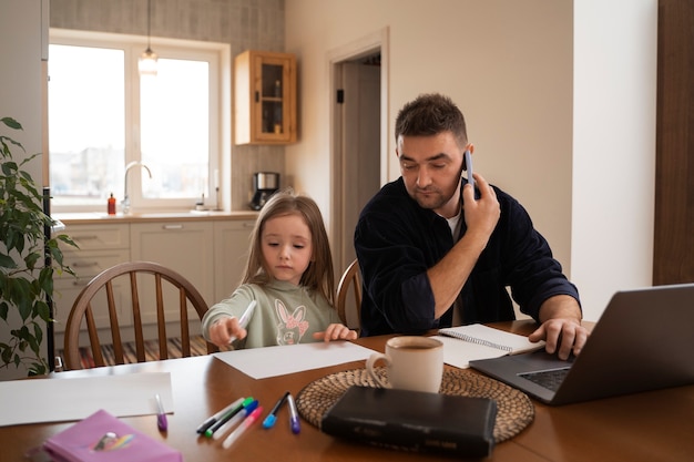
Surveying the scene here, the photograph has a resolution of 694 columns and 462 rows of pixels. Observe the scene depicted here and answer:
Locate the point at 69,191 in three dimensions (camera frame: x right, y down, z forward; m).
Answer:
(-2.04, -0.29, 5.06)

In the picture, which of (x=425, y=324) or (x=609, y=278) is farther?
(x=609, y=278)

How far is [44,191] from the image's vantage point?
8.74 ft

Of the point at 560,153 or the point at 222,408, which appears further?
the point at 560,153

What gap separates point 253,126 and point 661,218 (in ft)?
9.75

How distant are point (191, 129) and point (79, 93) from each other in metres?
0.85

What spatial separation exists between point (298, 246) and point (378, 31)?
2.62 metres

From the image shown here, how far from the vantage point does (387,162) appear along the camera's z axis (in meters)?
3.97

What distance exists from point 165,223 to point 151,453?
13.3 feet

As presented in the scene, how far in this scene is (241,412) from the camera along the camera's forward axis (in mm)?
963

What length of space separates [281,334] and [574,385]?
2.72 ft

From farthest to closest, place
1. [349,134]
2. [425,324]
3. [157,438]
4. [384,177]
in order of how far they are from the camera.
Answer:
[349,134] → [384,177] → [425,324] → [157,438]

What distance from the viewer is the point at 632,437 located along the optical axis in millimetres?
918

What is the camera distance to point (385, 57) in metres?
3.95

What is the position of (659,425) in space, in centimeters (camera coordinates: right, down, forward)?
(44, 27, 96)

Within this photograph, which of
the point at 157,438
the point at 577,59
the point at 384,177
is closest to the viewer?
the point at 157,438

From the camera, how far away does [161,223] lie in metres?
4.67

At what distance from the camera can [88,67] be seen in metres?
5.08

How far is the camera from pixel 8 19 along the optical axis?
8.48 feet

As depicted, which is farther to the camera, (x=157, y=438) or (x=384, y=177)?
(x=384, y=177)

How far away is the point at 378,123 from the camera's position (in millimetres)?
4906

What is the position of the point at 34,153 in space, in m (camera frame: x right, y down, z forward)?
(-1.20, -0.30, 2.65)

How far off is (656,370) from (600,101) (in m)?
1.89
